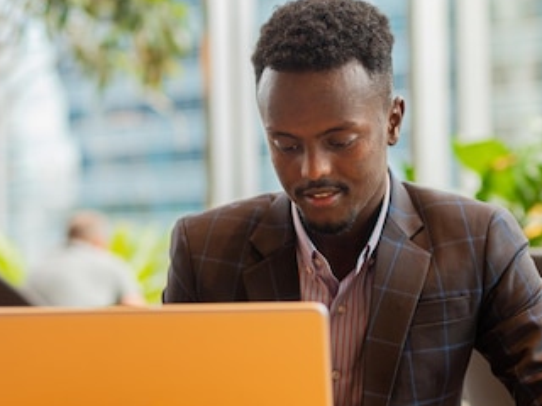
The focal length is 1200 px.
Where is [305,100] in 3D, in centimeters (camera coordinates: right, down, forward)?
(5, -14, 169)

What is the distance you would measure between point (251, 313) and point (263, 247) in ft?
2.61

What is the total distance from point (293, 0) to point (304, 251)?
15.2 inches

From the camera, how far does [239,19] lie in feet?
18.6

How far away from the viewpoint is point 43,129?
6.19 metres

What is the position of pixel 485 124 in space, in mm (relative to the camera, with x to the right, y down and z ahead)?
(914, -336, 5258)

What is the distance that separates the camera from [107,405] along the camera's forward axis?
114 cm

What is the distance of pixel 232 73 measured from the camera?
225 inches

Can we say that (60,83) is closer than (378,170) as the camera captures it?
No

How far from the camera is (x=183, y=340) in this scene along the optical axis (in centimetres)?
112

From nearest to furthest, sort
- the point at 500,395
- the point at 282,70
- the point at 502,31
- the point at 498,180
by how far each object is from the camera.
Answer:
the point at 282,70 < the point at 500,395 < the point at 498,180 < the point at 502,31

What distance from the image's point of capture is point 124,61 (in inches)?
229

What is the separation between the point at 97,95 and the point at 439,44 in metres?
1.73

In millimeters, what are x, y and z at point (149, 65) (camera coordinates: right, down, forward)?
(-574, -655, 5708)

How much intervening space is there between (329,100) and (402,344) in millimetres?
368

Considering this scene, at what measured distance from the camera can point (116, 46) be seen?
19.0 feet

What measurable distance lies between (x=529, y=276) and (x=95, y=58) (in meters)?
4.23

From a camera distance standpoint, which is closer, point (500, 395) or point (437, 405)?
point (437, 405)

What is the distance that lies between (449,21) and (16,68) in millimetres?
2199

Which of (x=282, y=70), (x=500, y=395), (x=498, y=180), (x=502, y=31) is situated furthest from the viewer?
(x=502, y=31)

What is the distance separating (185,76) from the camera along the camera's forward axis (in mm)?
5813

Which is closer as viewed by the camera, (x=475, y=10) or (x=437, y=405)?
(x=437, y=405)

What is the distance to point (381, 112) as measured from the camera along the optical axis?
1.78m
